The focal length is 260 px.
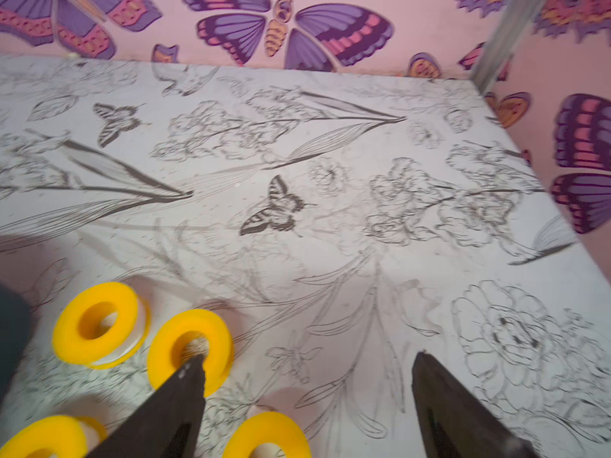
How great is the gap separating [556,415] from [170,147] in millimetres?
469

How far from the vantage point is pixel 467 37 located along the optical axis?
462 millimetres

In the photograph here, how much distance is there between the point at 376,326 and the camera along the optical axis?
0.235 metres

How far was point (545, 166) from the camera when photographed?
15.39 inches

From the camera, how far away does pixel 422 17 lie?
441 millimetres

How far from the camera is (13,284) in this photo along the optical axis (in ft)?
0.774

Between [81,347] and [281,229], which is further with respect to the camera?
[281,229]

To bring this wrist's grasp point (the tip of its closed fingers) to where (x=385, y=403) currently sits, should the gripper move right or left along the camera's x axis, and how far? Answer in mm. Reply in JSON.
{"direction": "right", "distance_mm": 61}

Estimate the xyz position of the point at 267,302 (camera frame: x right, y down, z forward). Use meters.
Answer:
(-0.036, 0.064, 0.241)

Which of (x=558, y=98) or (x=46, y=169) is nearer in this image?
(x=46, y=169)

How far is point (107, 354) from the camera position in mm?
190

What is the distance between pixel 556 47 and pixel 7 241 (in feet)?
2.364

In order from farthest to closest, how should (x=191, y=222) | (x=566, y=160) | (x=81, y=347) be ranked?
(x=566, y=160)
(x=191, y=222)
(x=81, y=347)

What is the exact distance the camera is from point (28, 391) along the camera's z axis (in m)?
0.196

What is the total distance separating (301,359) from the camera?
217 millimetres

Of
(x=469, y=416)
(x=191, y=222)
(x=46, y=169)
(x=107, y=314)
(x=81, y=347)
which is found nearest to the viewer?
(x=469, y=416)

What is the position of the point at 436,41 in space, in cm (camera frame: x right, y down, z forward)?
(24.3, -32.4, 46.8)

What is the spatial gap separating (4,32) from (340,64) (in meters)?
0.575

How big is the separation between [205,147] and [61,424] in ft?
0.917

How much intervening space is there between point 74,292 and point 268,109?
0.315 metres

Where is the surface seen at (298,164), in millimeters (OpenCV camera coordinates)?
(-10, -79, 337)

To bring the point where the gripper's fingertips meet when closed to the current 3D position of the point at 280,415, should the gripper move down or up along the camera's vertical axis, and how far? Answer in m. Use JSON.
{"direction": "down", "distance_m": 0.069}

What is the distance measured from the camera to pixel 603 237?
1.048 feet

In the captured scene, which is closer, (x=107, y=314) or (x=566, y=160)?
(x=107, y=314)

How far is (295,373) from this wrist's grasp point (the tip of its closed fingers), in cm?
13.1

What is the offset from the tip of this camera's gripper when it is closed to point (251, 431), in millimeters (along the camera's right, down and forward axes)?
(-38, 74, 75)

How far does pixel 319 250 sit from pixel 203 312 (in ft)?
0.402
